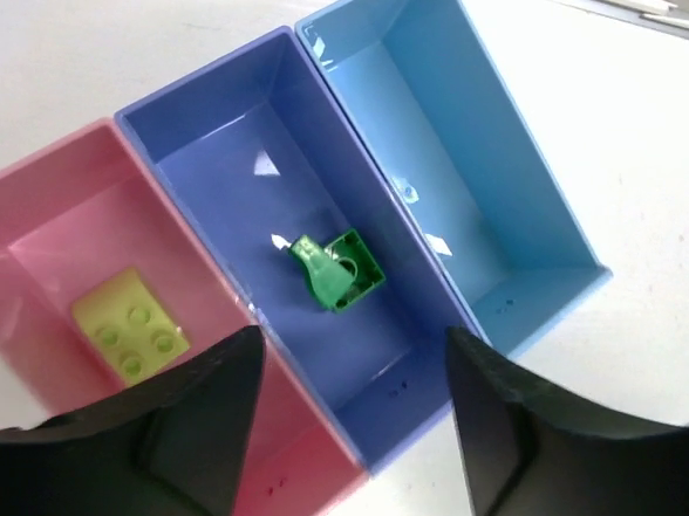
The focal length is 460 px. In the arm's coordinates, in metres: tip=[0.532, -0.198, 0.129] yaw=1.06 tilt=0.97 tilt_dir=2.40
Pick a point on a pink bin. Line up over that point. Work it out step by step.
Pink bin: at (38, 250)
Spot straight below the gripper: (299, 326)
Offset right in the image ≈ -0.120 m
Offset up in the image ≈ 0.037 m
Image right, in the arm's axes = (cos(yaw), sin(yaw)) = (cos(1.06), sin(1.06)) = (0.489, 0.872)
Image up, in the arm's axes = (-sin(yaw), cos(yaw)) = (-0.872, 0.489)
Move = offset right × image right + offset up × image up = -0.120 × (0.489, 0.872) + 0.037 × (-0.872, 0.489) = (-0.091, -0.087) m
New position = tip + move = (0.532, -0.198) + (-0.091, -0.087) = (0.441, -0.285) m
Distance to move = √((-0.091)² + (-0.087)²) = 0.126 m
Already lined up (within 0.02 m)? 0.126 ≥ 0.02, so no
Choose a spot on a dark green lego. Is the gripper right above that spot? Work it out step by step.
Dark green lego: at (336, 269)
Spot straight below the gripper: (299, 326)
Offset right in the image ≈ 0.010 m
Offset up in the image ≈ 0.027 m
Image right, in the arm's axes = (cos(yaw), sin(yaw)) = (cos(1.06), sin(1.06)) = (0.489, 0.872)
Image up, in the arm's axes = (-sin(yaw), cos(yaw)) = (-0.872, 0.489)
Move = offset right × image right + offset up × image up = 0.010 × (0.489, 0.872) + 0.027 × (-0.872, 0.489) = (-0.019, 0.022) m
New position = tip + move = (0.532, -0.198) + (-0.019, 0.022) = (0.513, -0.176) m
Distance to move = √((-0.019)² + 0.022²) = 0.029 m
Lined up (within 0.02 m)? 0.029 ≥ 0.02, so no
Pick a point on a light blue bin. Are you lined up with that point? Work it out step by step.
Light blue bin: at (459, 140)
Spot straight below the gripper: (299, 326)
Offset right in the image ≈ 0.083 m
Offset up in the image ≈ 0.101 m
Image right, in the arm's axes = (cos(yaw), sin(yaw)) = (cos(1.06), sin(1.06)) = (0.489, 0.872)
Image up, in the arm's axes = (-sin(yaw), cos(yaw)) = (-0.872, 0.489)
Move = offset right × image right + offset up × image up = 0.083 × (0.489, 0.872) + 0.101 × (-0.872, 0.489) = (-0.047, 0.122) m
New position = tip + move = (0.532, -0.198) + (-0.047, 0.122) = (0.485, -0.076) m
Distance to move = √((-0.047)² + 0.122²) = 0.131 m
Lined up (within 0.02 m)? 0.131 ≥ 0.02, so no
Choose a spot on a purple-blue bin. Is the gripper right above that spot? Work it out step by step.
Purple-blue bin: at (215, 153)
Spot straight below the gripper: (299, 326)
Offset right in the image ≈ -0.044 m
Offset up in the image ≈ 0.088 m
Image right, in the arm's axes = (cos(yaw), sin(yaw)) = (cos(1.06), sin(1.06)) = (0.489, 0.872)
Image up, in the arm's axes = (-sin(yaw), cos(yaw)) = (-0.872, 0.489)
Move = offset right × image right + offset up × image up = -0.044 × (0.489, 0.872) + 0.088 × (-0.872, 0.489) = (-0.098, 0.005) m
New position = tip + move = (0.532, -0.198) + (-0.098, 0.005) = (0.434, -0.193) m
Distance to move = √((-0.098)² + 0.005²) = 0.098 m
Lined up (within 0.02 m)? 0.098 ≥ 0.02, so no
